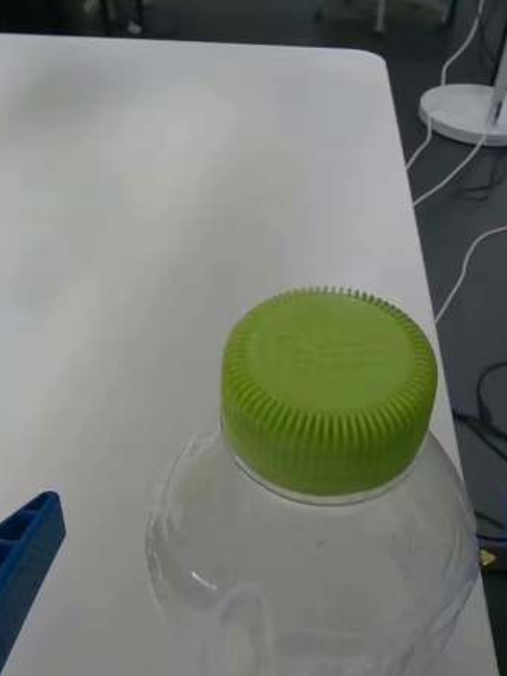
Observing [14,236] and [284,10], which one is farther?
[284,10]

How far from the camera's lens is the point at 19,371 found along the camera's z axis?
0.36 m

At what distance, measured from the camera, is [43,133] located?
0.58 metres

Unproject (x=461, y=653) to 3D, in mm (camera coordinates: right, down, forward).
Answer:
(86, 131, 245)

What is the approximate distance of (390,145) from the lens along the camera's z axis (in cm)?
56.2

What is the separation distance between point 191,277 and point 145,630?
0.23m

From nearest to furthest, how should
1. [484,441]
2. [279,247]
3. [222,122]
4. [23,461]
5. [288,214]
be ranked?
[23,461]
[279,247]
[288,214]
[222,122]
[484,441]

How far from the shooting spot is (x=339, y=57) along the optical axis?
2.355 ft

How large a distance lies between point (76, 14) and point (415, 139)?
1393 mm

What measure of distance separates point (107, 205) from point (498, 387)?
1.06 meters

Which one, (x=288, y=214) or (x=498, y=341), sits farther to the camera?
(x=498, y=341)

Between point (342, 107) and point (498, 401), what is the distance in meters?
0.87

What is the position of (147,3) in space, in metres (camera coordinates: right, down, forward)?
(-0.584, -1.844, 3.351)

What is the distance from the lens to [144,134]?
0.57m

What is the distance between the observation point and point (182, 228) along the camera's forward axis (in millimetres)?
466

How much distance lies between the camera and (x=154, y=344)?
378 mm

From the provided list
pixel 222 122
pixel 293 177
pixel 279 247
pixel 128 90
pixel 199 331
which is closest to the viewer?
pixel 199 331

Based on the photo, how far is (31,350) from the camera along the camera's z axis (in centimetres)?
37.5

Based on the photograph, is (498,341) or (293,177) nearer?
(293,177)

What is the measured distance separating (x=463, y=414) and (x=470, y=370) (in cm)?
13.7

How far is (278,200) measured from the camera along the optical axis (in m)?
0.49

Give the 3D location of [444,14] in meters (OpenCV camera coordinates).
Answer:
(1.019, -1.729, 3.153)

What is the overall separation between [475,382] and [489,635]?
44.48 inches
